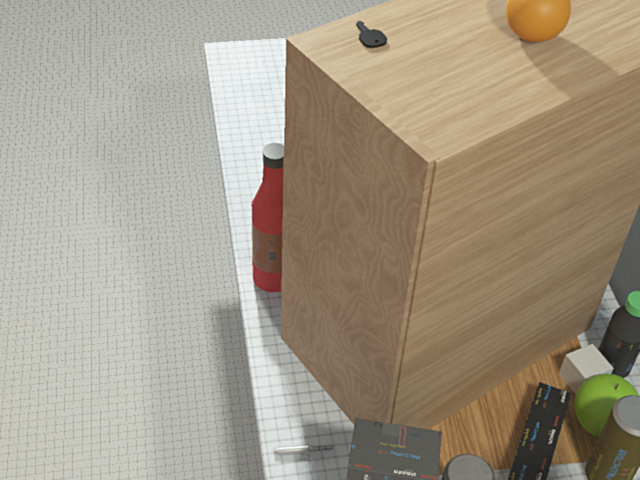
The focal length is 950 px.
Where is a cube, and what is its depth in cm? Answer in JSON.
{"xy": [583, 366], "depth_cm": 118.4}
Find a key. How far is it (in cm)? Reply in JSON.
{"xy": [371, 36], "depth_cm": 91.3}
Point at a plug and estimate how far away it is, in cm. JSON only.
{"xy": [300, 449], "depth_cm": 112.3}
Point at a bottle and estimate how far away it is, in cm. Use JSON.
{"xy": [268, 222], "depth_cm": 120.5}
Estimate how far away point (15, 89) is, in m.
2.766
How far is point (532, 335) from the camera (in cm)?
117.1
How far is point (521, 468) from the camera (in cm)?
108.7
